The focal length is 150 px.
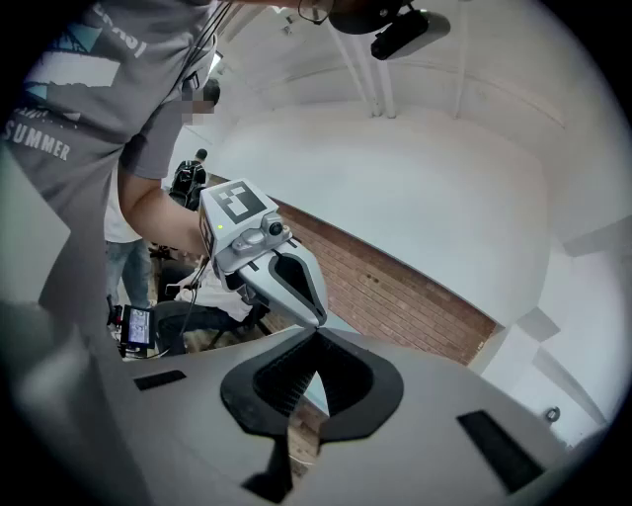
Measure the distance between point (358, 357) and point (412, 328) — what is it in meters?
1.213

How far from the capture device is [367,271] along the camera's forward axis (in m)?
1.159

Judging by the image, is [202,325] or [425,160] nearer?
[202,325]

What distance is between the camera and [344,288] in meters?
1.226

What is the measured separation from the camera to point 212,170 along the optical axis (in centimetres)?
284.0

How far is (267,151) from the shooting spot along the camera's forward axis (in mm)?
1841

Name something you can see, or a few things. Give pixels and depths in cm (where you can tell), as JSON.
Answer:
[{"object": "grey shirt", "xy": [89, 108]}, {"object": "brick wall", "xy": [405, 292], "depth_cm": 100.6}, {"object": "small lit screen", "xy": [135, 325]}, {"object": "white wall", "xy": [424, 167], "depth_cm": 90.1}]

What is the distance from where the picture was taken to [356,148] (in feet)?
3.894

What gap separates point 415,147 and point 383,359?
148.5 cm

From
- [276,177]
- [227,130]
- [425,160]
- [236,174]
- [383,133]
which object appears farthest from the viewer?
[227,130]

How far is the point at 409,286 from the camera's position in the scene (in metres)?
0.999

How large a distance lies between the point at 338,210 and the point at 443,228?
2.649 ft

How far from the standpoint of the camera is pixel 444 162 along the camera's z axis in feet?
2.696

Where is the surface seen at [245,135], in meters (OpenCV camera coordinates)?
(-1.411, -2.331, 2.319)

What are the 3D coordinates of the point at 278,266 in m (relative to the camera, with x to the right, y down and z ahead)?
(-0.048, 0.015, 0.184)

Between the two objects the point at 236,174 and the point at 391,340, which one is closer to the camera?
the point at 391,340

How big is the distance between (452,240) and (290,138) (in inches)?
81.03

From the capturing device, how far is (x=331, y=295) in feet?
4.153
